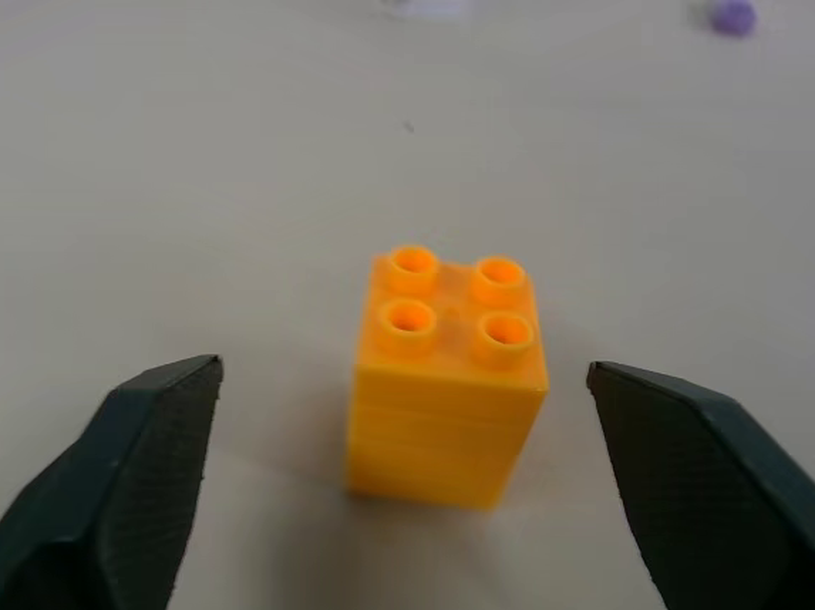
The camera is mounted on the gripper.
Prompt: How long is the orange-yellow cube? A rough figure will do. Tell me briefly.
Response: The estimate for the length of the orange-yellow cube is 0.05 m.

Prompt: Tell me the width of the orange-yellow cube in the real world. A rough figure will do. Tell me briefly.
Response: The orange-yellow cube is roughly 0.03 m across.

